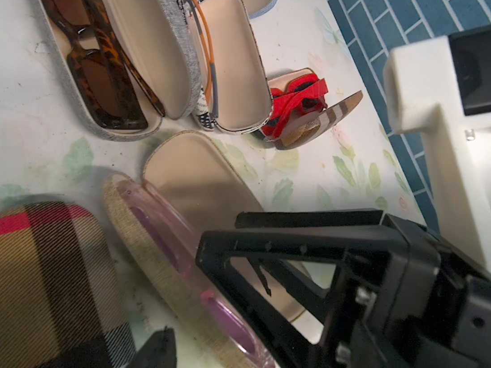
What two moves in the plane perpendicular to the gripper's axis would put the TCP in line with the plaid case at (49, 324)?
left 9.9cm, down 3.9cm

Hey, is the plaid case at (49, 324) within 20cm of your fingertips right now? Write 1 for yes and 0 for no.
1

